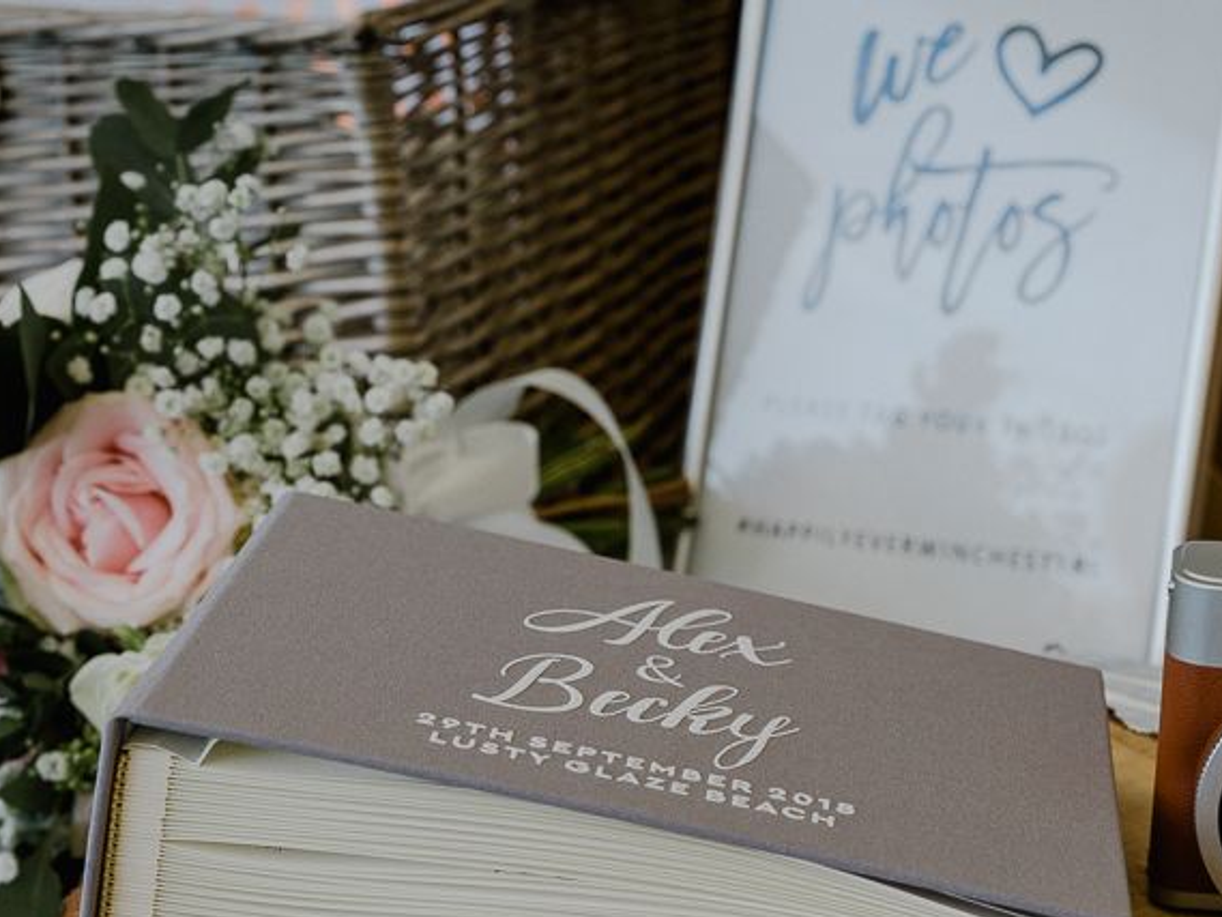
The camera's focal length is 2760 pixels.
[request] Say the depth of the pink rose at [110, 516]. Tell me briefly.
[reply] Close to 767 mm.
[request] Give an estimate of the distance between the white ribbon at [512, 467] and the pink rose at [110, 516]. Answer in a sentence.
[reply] That's roughly 149 mm.
